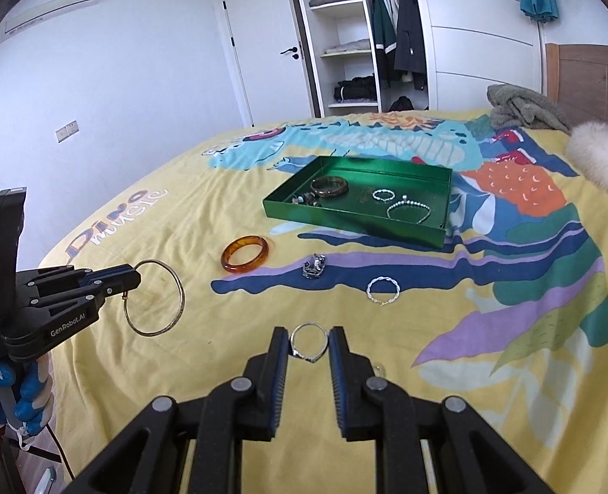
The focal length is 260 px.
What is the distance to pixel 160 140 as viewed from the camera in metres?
1.759

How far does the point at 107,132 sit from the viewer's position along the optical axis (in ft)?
4.388

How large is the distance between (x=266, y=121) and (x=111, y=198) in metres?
1.605

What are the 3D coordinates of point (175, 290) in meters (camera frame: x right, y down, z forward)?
(-0.197, 0.065, 0.363)

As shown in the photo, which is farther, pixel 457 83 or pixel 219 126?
pixel 219 126

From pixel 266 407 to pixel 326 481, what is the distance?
0.521 ft

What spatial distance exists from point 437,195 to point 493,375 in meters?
0.338

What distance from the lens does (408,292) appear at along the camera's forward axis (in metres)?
0.280

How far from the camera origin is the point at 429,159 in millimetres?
540

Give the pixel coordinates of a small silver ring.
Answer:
(309, 344)

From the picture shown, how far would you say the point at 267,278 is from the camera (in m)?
0.344

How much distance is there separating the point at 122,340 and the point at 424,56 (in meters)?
1.751

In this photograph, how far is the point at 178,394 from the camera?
8.95 inches

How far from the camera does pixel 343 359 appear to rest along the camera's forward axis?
0.087 metres

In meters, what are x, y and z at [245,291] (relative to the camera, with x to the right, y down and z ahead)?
(-0.077, 0.058, 0.336)

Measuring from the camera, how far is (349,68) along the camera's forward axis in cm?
169.2

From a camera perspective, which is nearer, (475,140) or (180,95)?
(475,140)

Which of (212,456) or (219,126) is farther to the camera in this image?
(219,126)
